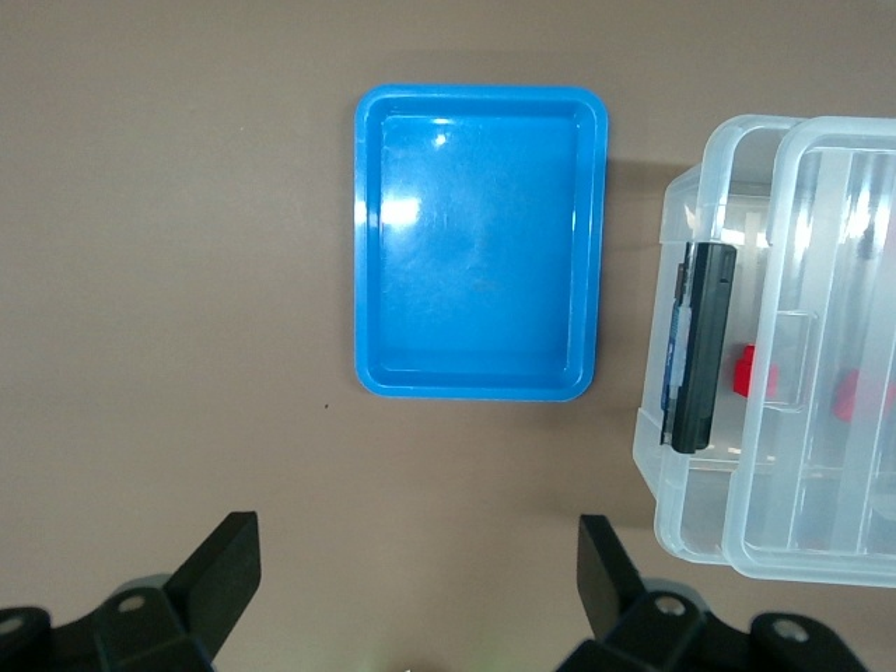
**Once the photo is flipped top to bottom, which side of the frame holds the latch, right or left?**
right

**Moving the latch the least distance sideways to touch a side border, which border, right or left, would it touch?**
right

